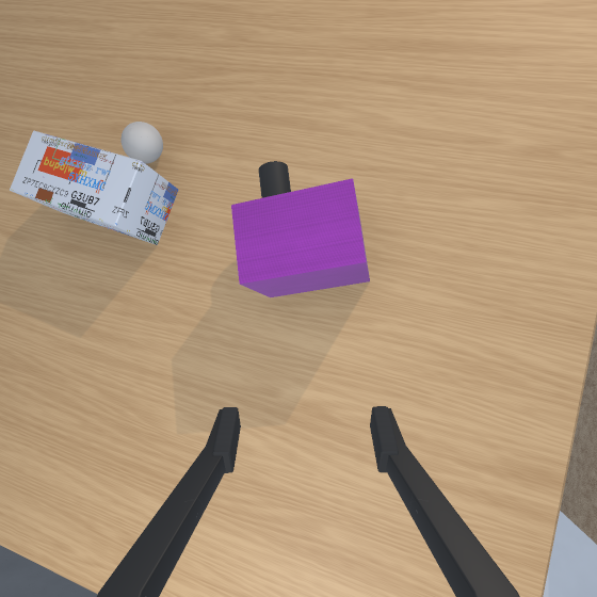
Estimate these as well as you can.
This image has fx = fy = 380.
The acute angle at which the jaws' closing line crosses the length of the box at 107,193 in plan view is 21 degrees.
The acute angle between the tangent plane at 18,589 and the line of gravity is 0 degrees.
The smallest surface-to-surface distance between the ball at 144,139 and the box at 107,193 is 1 centimeter.
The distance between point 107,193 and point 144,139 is 6 centimeters.
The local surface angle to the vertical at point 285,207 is 90 degrees.
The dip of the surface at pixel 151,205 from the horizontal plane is 90 degrees.
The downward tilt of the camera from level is 75 degrees.
